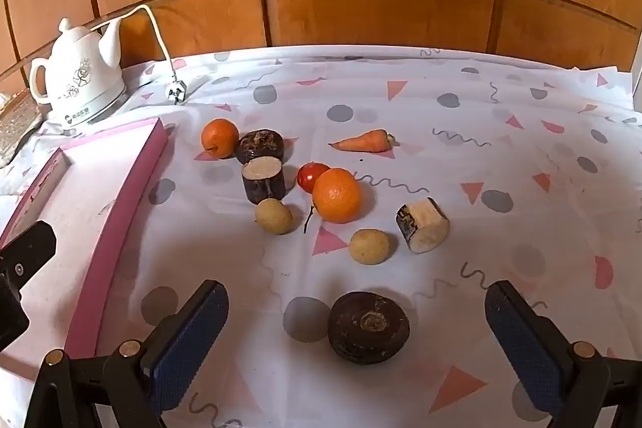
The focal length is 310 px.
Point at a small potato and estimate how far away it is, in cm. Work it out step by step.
Pixel: (369, 246)
Edges: (348, 247), (389, 247)
Apparent size = 389 - 348 = 41 px
Real size ≈ 2.7 cm
Depth = focal length × real size / apparent size = 310 × 2.7 / 41 = 20.4 cm
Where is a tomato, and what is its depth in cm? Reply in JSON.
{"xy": [310, 172], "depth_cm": 25.0}
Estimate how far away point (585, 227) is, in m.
0.225
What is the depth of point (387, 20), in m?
0.456
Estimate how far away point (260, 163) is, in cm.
25.2
